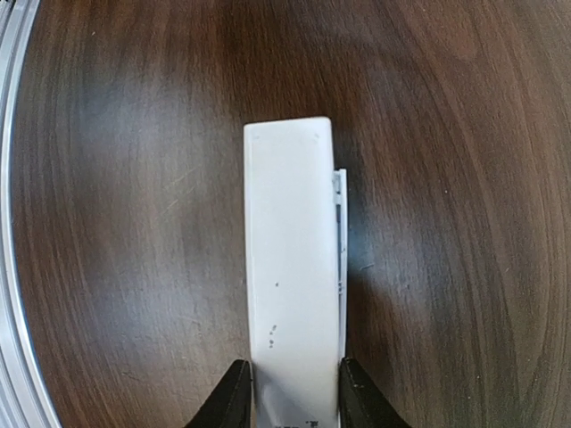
Q1. I'd like the distance from the camera to the point at (481, 331). I need it in centimetres.
A1. Around 11.2 cm.

Q2. how far between the point at (437, 59) and the point at (152, 252)
I need it in centimetres.
A2. About 16.0 cm apart.

Q3. how far is the point at (204, 28) from the point at (170, 396) in real life
I need it in centimetres.
A3. It comes to 18.0 cm.

Q4. How far away from the viewer does the point at (373, 76) sit in centimetres?
A4. Somewhere near 12.2 cm.

Q5. From this vantage point, how far off is the point at (152, 252) in centimetres?
A5. I'd estimate 12.2 cm.

Q6. I'd like to know the distance between the point at (373, 76) and the point at (481, 331). I need it in centimetres.
A6. Close to 12.6 cm.

Q7. For this image, determine the depth of the point at (170, 396). I need it in centimetres.
A7. About 11.7 cm.

